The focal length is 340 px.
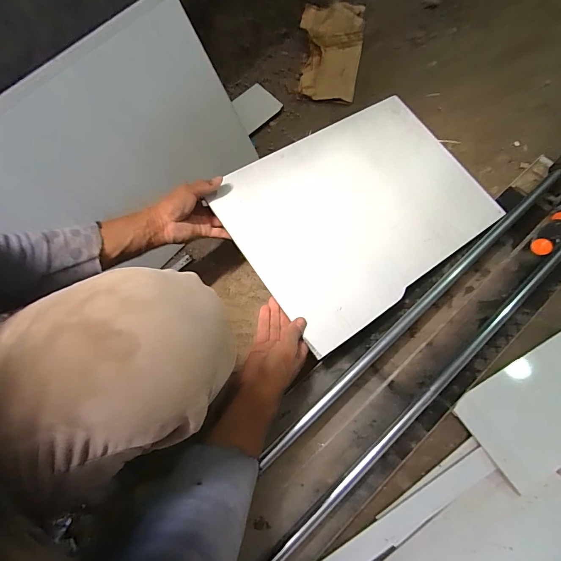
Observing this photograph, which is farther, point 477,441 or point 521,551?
point 477,441

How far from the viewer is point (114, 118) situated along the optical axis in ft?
1.925

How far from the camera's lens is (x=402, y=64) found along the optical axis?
95.0 cm

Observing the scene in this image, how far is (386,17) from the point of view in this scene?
1008 mm

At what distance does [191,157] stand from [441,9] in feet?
3.118

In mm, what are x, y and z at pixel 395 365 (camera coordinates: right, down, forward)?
(203, 149, 593)

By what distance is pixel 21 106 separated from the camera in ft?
1.676

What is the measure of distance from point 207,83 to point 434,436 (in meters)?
0.772

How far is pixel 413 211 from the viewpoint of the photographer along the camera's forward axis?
0.660m

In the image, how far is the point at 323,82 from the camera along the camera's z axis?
883 mm

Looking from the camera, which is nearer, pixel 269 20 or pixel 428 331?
pixel 428 331

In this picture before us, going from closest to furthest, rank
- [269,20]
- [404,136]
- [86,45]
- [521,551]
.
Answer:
[521,551], [86,45], [404,136], [269,20]

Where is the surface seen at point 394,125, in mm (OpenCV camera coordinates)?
(243, -331, 720)

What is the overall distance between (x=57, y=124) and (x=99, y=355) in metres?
0.523

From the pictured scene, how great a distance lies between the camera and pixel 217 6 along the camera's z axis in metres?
0.708

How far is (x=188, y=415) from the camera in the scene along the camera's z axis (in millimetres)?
214

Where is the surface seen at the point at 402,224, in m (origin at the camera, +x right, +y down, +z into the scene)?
(0.234, -0.107, 0.648)

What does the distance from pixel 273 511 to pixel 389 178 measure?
62.4 cm

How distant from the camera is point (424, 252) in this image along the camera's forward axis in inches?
24.60

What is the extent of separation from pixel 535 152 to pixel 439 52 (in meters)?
0.412

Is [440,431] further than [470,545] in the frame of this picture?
Yes

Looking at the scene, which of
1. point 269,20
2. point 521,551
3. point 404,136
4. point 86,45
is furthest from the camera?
point 269,20

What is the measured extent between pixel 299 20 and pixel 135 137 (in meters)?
0.620
